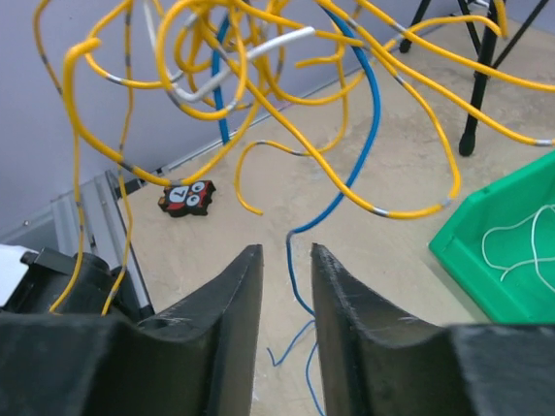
Q1. Which object has the greater depth, the point at [260, 204] or the point at [93, 261]?
A1. point at [260, 204]

Q2. Is the point at [438, 297] located more distant from the camera compared to the point at [117, 63]? Yes or no?
A2. No

Q3. For this image, determine the depth of the point at [61, 240]. I need it in inches. Leave out the unit.
A3. 20.9

Q4. How far off is the point at [229, 181] from whoever took this picture, in inches? Leave out the unit.
A4. 21.2

Q5. Say the depth of the point at [404, 145]. I need it in inches. Leave out the unit.
A5. 19.8

